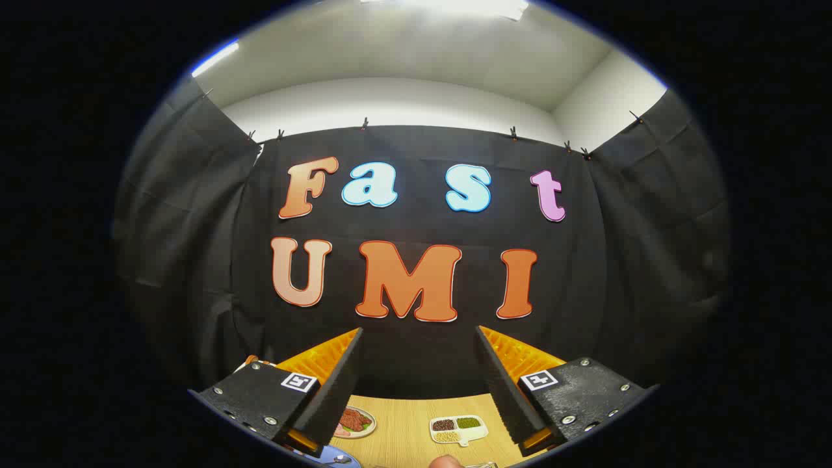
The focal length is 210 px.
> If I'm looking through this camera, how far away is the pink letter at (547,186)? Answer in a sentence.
It's 824 millimetres away.
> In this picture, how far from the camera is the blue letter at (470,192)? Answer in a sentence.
The camera is 783 millimetres from the blue letter at (470,192).
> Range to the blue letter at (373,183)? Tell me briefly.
About 786 millimetres from the camera.
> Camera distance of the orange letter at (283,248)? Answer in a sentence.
It's 726 millimetres away.
